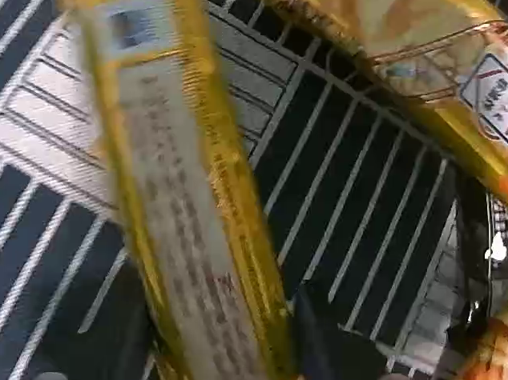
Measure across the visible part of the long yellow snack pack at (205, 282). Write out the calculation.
Real size ≈ 3.2 cm
Edges: (146, 299), (276, 264)
Size in the image = √((276 − 146)² + (299 − 264)²) = 135 px
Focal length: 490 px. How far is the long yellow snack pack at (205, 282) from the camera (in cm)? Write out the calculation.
Depth = focal length × real size / size in the image = 490 × 3.2 / 135 = 11.6 cm
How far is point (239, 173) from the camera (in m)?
0.115
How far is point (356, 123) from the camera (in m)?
0.160
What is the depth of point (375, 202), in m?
0.157
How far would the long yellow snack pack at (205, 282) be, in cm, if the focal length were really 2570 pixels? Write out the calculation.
Depth = focal length × real size / size in the image = 2570 × 3.2 / 135 = 60.9 cm
